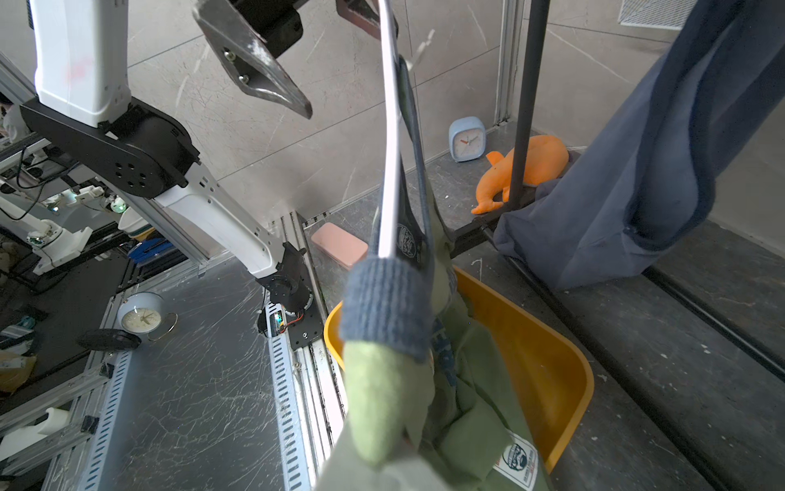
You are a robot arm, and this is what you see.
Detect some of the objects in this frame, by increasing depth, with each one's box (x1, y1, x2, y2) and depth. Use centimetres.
1. yellow plastic basket: [325, 268, 594, 473]; 39.7 cm
2. black metal rack: [452, 0, 785, 491]; 57.5 cm
3. orange plush toy: [471, 135, 569, 214]; 58.9 cm
4. pink box: [312, 223, 368, 270]; 65.3 cm
5. light blue clock: [449, 117, 487, 162]; 73.1 cm
6. black metal rack: [116, 249, 188, 294]; 85.0 cm

